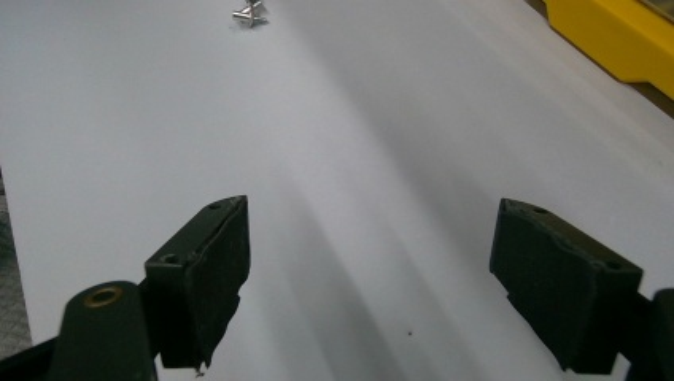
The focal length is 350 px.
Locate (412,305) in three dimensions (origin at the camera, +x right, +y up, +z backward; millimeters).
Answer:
(29, -44, -132)

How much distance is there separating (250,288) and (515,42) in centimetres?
18.5

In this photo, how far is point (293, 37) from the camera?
0.199 m

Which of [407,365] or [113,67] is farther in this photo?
[113,67]

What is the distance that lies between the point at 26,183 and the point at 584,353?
228mm

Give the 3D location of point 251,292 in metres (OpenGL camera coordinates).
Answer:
(-0.034, -0.041, -0.138)

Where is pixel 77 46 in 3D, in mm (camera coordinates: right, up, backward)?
(-159, 88, -210)

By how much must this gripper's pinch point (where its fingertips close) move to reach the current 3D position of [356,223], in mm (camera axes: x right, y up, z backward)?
(0, -7, -35)

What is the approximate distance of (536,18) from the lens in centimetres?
19.5

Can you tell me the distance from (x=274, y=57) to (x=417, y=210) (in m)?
0.117

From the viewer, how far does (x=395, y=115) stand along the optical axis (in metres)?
0.170

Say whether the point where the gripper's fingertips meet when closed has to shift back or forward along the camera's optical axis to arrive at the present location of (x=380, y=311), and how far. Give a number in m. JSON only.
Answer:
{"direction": "forward", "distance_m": 0.019}

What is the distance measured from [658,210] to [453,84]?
104mm

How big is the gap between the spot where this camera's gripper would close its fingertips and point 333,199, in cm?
4.2

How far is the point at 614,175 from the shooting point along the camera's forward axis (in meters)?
0.153

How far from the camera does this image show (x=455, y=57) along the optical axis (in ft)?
0.603

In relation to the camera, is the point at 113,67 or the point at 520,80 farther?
the point at 113,67

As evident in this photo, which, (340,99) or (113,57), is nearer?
(340,99)

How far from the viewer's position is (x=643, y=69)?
16.3 cm

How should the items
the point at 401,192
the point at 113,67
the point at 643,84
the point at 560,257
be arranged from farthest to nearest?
the point at 113,67 > the point at 643,84 > the point at 401,192 > the point at 560,257

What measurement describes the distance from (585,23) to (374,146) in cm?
12.8

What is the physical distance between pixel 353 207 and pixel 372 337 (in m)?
0.053

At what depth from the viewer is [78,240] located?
153mm

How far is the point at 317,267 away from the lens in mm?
141

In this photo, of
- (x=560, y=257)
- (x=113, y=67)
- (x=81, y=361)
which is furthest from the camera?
(x=113, y=67)

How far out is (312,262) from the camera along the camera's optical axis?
0.465 feet

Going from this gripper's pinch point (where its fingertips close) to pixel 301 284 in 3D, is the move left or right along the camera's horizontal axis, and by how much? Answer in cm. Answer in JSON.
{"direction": "left", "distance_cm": 2.3}
